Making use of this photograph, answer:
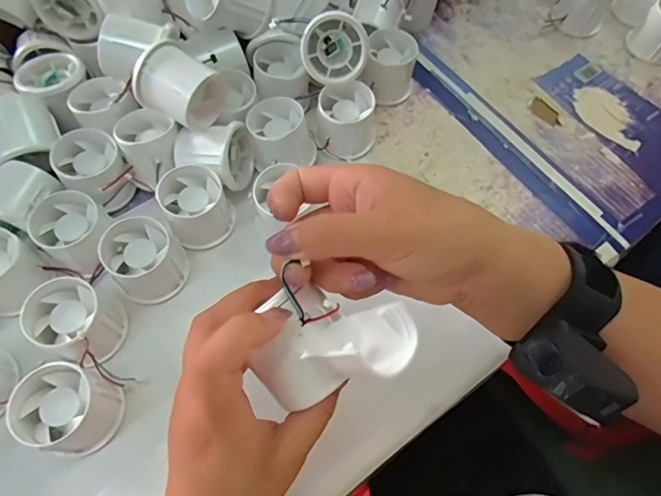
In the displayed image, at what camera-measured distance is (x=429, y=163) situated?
43.8cm

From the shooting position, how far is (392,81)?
0.442 m

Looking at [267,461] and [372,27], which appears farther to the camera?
[372,27]

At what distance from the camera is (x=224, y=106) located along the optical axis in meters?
0.385

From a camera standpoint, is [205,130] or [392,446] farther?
[205,130]

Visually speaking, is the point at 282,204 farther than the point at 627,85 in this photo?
No

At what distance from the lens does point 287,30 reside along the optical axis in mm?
412

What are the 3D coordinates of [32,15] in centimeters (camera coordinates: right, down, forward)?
(-27.1, -21.1, 40.9)

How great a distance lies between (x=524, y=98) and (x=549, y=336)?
0.348m

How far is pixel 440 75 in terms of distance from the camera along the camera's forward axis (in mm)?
487

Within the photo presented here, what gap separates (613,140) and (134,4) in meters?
0.478

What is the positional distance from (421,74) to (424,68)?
0.011 meters

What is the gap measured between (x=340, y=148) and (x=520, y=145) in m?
0.185

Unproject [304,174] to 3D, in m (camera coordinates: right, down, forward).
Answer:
(-0.014, -0.040, 0.247)

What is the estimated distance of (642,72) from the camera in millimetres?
511

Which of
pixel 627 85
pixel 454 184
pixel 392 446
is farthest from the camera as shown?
pixel 627 85

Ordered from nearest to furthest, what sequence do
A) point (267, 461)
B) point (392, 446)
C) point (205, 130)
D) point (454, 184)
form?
point (267, 461) < point (392, 446) < point (205, 130) < point (454, 184)

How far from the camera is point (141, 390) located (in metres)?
0.338

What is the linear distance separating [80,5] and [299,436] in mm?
423

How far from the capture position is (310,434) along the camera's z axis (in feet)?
0.795

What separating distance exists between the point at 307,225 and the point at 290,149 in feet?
0.618

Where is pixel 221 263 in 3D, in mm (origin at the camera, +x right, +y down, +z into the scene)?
(-94, 14, 390)

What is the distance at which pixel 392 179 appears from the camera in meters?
0.227
